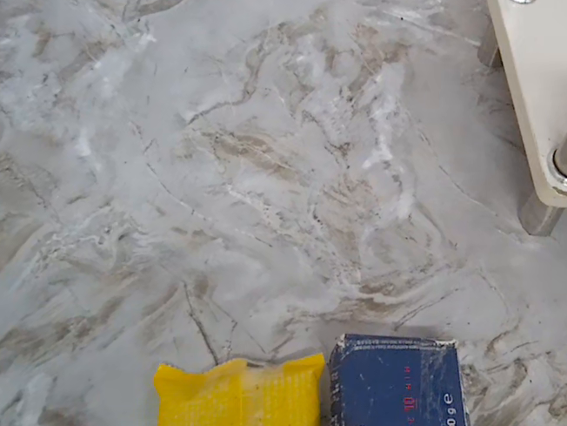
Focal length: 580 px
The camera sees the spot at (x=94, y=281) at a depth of 0.386 m.
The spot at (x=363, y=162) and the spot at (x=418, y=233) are 0.067 m apart.
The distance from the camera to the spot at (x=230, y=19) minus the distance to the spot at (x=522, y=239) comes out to 0.111 m.
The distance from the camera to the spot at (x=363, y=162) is 0.431 m.
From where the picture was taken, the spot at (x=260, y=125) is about 0.449 m away.
